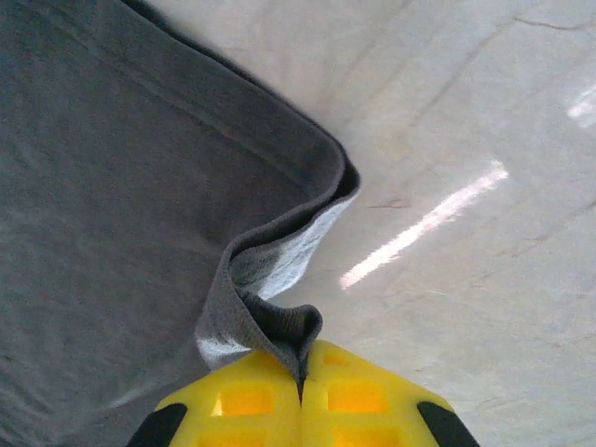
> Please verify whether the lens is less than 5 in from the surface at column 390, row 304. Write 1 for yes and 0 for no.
0
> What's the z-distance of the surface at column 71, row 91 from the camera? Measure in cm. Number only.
14.2
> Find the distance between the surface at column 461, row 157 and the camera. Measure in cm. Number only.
12.2
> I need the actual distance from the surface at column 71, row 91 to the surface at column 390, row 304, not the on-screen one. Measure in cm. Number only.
16.1
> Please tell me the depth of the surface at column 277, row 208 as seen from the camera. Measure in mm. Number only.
149
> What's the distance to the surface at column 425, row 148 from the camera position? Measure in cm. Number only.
12.3
